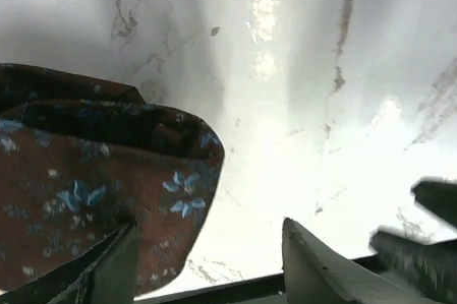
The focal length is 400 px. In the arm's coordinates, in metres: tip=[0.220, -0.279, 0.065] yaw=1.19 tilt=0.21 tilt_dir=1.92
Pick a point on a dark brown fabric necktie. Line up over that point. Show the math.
Dark brown fabric necktie: at (67, 157)
Spot straight below the gripper: (206, 214)
Offset right in the picture ≈ -0.043 m
Offset up in the picture ≈ 0.038 m
Picture right, in the arm's axes = (cos(yaw), sin(yaw)) = (cos(1.19), sin(1.19)) = (0.372, 0.928)
Picture up, in the arm's axes = (-sin(yaw), cos(yaw)) = (-0.928, 0.372)
Move = offset right × picture right + offset up × picture up = -0.043 × (0.372, 0.928) + 0.038 × (-0.928, 0.372) = (-0.051, -0.026) m
New position = tip + move = (0.220, -0.279) + (-0.051, -0.026) = (0.169, -0.305) m
Distance to move = √((-0.051)² + (-0.026)²) = 0.057 m
Already lined up (within 0.02 m)? 0.057 ≥ 0.02, so no
